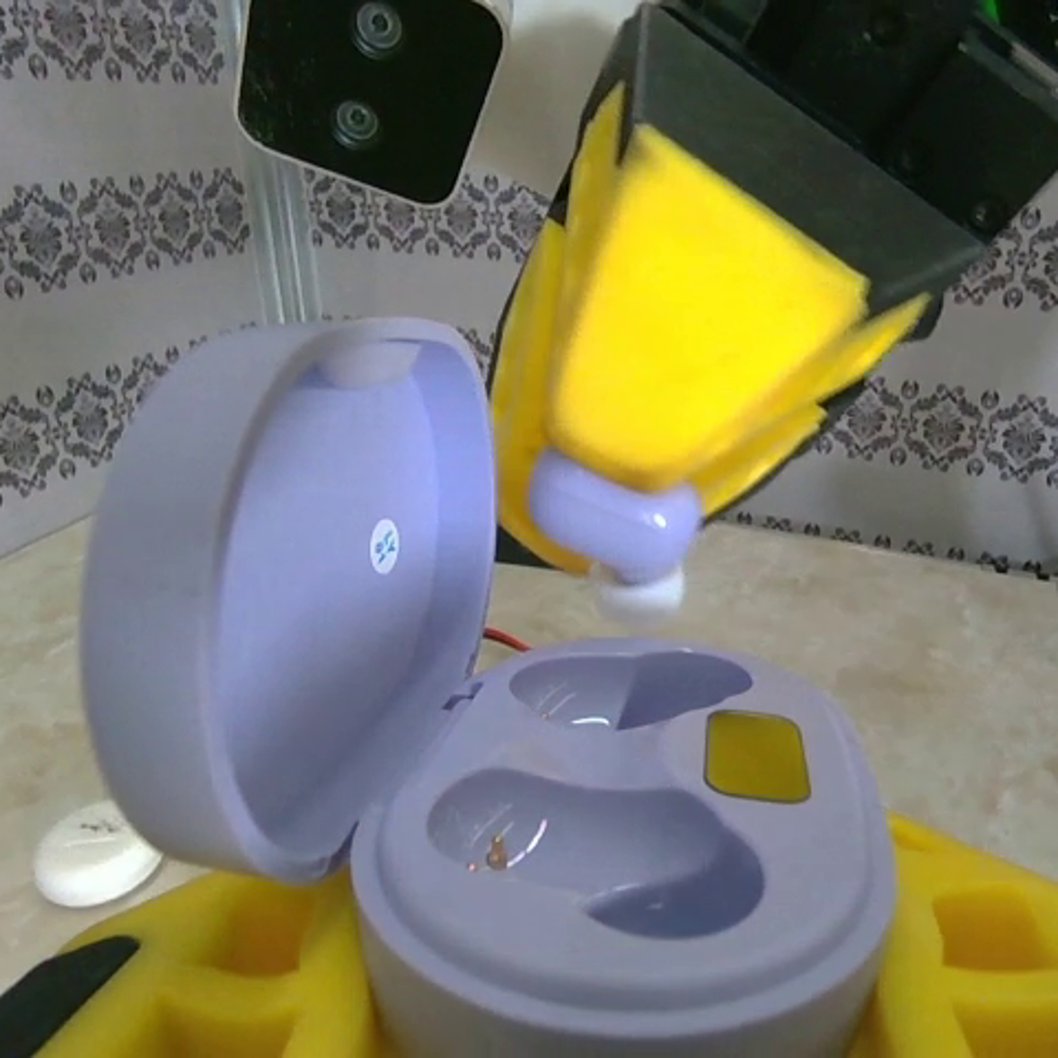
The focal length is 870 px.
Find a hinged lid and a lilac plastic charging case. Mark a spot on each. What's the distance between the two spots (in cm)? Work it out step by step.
Hinged lid: at (289, 560), depth: about 7.1 cm
Lilac plastic charging case: at (294, 717), depth: about 7.2 cm
Offset across the image: about 1.3 cm
Depth offset = 7.2 - 7.1 = 0.1 cm
Total distance = sqrt(offset across the image^2 + depth offset^2) = sqrt(1.3^2 + 0.1^2) = 1.3 cm
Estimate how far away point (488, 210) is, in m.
0.730
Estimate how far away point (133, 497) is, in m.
0.047
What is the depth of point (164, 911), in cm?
6.6
